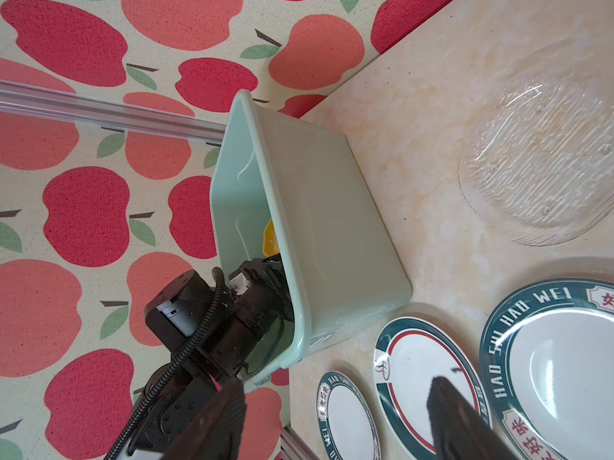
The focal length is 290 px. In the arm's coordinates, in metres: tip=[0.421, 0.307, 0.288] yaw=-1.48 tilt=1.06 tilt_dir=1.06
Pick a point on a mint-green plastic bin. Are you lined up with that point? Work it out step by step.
Mint-green plastic bin: pixel (286, 177)
Going straight down, the gripper lands at: (582, 301)
Gap right in the image: about -0.252 m
Gap up in the image: about 0.127 m
Image right, in the arm's axes = (cos(yaw), sin(yaw)) = (cos(-1.48), sin(-1.48)) = (0.091, -0.996)
Image up, in the arm's axes = (-sin(yaw), cos(yaw)) = (0.996, 0.091)
Move = gap right * image right + gap up * image up = -0.252 * (0.091, -0.996) + 0.127 * (0.996, 0.091) = (0.104, 0.263) m
New position = tip + move = (0.421, 0.307) + (0.104, 0.263) = (0.525, 0.570) m
Distance to move = sqrt(0.104^2 + 0.263^2) = 0.283 m
Lined up (within 0.02 m)? 0.283 >= 0.02, so no
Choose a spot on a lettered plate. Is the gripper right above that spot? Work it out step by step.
Lettered plate: pixel (417, 354)
Going straight down, the gripper lands at: (582, 301)
Gap right in the image: about -0.185 m
Gap up in the image: about -0.097 m
Image right, in the arm's axes = (cos(yaw), sin(yaw)) = (cos(-1.48), sin(-1.48)) = (0.091, -0.996)
Image up, in the arm's axes = (-sin(yaw), cos(yaw)) = (0.996, 0.091)
Move = gap right * image right + gap up * image up = -0.185 * (0.091, -0.996) + (-0.097) * (0.996, 0.091) = (-0.113, 0.175) m
New position = tip + move = (0.421, 0.307) + (-0.113, 0.175) = (0.308, 0.482) m
Distance to move = sqrt((-0.113)^2 + 0.175^2) = 0.208 m
Lined up (within 0.02 m)? 0.208 >= 0.02, so no
